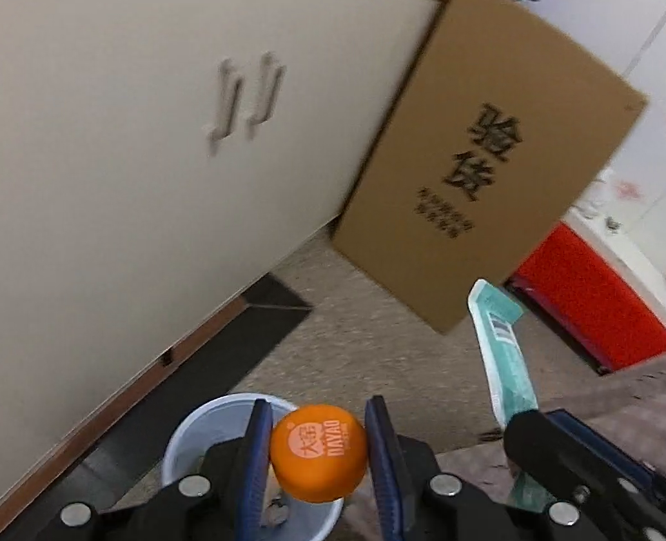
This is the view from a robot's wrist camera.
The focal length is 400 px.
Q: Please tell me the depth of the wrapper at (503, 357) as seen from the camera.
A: 139 millimetres
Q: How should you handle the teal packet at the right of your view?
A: Pinch it gently without tearing it.
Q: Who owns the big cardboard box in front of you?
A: I can't tell from the photo who owns the cardboard box.
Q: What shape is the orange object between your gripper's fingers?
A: The orange object looks round.
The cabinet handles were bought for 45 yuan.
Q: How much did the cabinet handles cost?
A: The cabinet handles cost 45 yuan.
